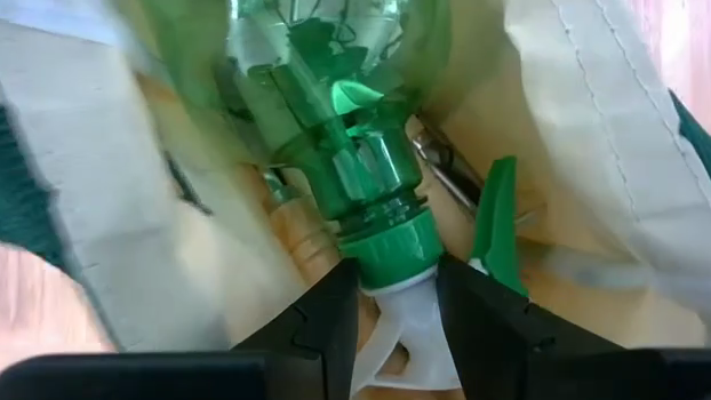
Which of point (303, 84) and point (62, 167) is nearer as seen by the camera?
point (62, 167)

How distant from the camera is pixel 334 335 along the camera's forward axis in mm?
66

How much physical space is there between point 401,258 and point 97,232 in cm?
6.8

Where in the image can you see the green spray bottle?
(333, 121)

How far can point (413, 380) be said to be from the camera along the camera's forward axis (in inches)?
3.96

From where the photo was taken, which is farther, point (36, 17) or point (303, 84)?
point (303, 84)

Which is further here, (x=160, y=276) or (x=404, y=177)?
(x=404, y=177)

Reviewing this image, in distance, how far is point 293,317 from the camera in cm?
6.9

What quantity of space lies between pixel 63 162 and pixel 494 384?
0.090 metres

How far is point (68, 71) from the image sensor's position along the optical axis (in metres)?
0.072

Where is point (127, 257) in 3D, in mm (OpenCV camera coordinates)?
(-44, 11, 71)

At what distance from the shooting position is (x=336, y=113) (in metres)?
0.099

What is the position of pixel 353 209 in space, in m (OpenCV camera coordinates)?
(0.000, 0.003, 0.103)

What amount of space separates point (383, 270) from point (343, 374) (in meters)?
0.031

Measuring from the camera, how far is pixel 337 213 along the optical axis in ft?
0.342

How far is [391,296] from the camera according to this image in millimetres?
101

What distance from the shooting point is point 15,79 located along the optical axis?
0.067 meters

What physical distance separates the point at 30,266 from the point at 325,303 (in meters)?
0.190
